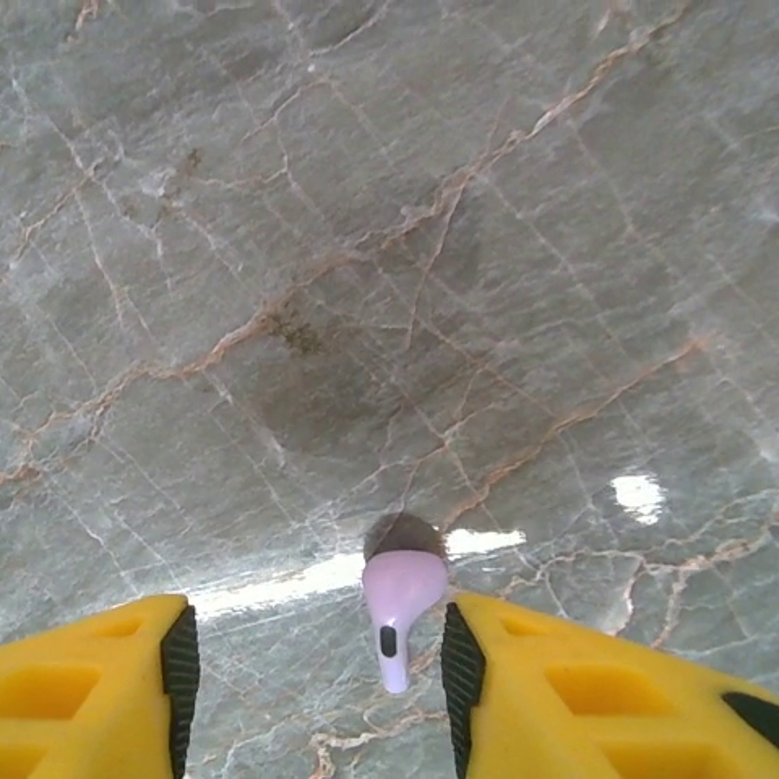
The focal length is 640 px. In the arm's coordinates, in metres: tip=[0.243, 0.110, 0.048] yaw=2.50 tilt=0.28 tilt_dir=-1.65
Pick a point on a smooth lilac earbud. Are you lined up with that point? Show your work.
Smooth lilac earbud: at (403, 583)
Spot straight below the gripper: (346, 521)
Error right in the picture ≈ 0.012 m
Error up in the picture ≈ -0.007 m
Picture right, in the arm's axes = (cos(yaw), sin(yaw)) = (cos(2.50), sin(2.50)) = (-0.801, 0.598)
Picture up, in the arm's axes = (-sin(yaw), cos(yaw)) = (-0.598, -0.801)
Move = error right × picture right + error up × picture up = 0.012 × (-0.801, 0.598) + (-0.007) × (-0.598, -0.801) = (-0.005, 0.013) m
New position = tip + move = (0.243, 0.110) + (-0.005, 0.013) = (0.238, 0.123) m
Length of the move = √((-0.005)² + 0.013²) = 0.014 m
Lined up (within 0.02 m)? 0.014 < 0.02, so yes
